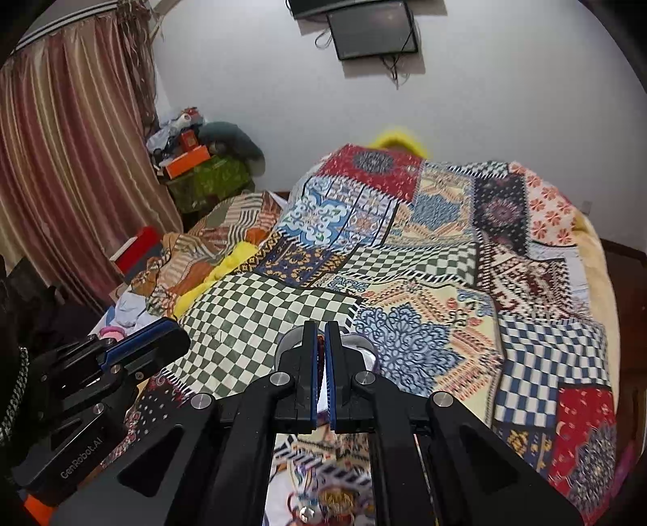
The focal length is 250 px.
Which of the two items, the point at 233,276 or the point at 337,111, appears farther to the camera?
the point at 337,111

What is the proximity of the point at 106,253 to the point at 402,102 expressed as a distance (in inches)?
78.41

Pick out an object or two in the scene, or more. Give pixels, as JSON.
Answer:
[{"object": "box", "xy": [364, 348]}, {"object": "curtain", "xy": [61, 162]}]

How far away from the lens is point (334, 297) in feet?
0.996

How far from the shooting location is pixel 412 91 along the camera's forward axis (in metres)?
0.935

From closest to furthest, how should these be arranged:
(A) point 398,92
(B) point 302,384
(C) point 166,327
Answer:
(B) point 302,384, (C) point 166,327, (A) point 398,92

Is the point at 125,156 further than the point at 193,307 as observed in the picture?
Yes

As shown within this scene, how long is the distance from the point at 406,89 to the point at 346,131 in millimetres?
428

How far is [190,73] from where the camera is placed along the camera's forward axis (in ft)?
4.143

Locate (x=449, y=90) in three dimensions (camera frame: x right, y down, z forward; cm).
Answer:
(64.1, -84.7, 84.2)

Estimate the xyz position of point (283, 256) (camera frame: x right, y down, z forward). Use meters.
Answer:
(-0.054, -0.019, 0.432)

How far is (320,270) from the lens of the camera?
0.383 m

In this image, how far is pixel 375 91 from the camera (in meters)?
1.015

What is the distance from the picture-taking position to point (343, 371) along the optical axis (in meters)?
0.084

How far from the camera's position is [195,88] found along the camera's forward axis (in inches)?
53.13

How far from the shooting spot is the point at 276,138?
145.4 centimetres

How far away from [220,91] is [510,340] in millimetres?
1908

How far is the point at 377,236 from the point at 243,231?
0.617 meters
